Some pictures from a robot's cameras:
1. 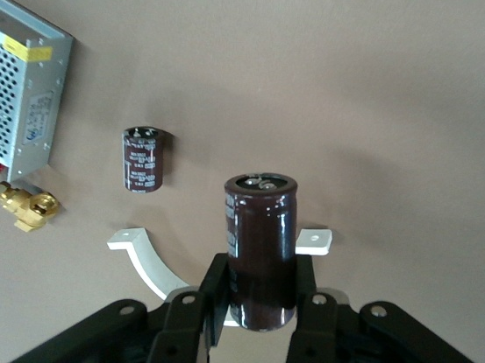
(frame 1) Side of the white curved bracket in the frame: left.
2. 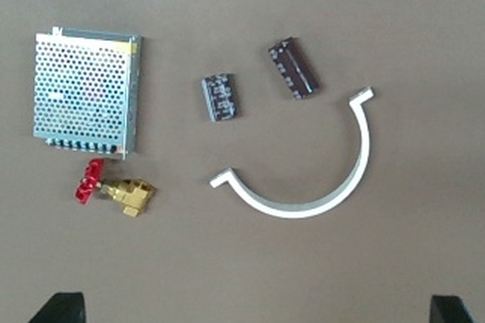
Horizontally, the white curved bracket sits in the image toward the right.
